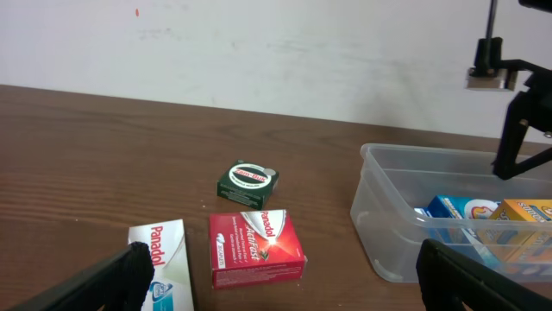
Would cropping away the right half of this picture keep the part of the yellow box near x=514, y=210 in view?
No
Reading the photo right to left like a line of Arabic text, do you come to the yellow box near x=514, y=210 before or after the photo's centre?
Before
